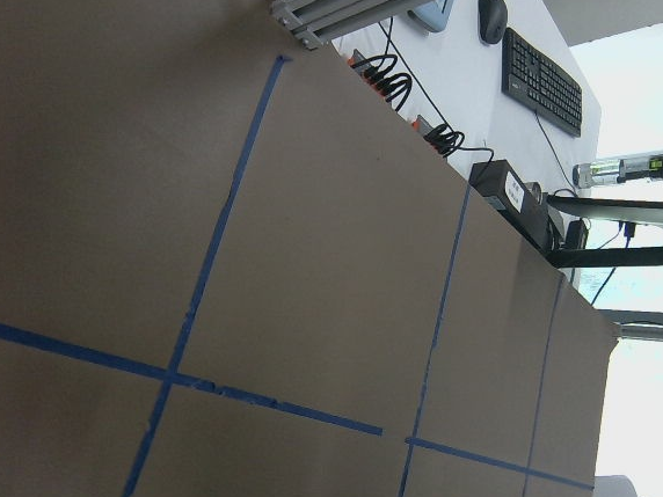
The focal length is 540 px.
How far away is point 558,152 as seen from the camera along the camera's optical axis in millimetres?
1380

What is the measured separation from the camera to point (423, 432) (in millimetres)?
748

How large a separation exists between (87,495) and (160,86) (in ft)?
1.10

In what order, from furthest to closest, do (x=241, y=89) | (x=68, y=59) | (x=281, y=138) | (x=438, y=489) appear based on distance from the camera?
(x=438, y=489), (x=281, y=138), (x=241, y=89), (x=68, y=59)

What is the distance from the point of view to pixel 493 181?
3.332 feet

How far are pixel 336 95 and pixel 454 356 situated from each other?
428 millimetres

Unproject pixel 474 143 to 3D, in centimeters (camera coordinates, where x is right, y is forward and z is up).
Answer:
(28.1, 105.6, 20.7)

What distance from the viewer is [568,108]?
139.7 centimetres

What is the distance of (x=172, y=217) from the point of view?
1.552 feet

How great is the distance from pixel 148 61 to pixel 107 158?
9.4 cm

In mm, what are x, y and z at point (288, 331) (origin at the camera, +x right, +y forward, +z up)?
(-46, 568, -88)

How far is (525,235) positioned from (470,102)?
0.973 feet

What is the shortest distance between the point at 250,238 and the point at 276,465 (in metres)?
0.24

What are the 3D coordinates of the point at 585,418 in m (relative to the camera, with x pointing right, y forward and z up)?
(0.586, 1.227, -0.393)

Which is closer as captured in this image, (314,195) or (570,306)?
(314,195)

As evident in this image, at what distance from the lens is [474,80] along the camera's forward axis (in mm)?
1063

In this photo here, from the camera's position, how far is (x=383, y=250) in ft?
2.26

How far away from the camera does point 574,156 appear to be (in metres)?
1.47

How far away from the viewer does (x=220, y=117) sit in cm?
51.2

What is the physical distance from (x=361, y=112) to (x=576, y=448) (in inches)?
37.70

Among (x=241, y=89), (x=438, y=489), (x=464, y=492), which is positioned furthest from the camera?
(x=464, y=492)

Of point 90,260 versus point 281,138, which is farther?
point 281,138

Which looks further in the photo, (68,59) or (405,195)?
(405,195)
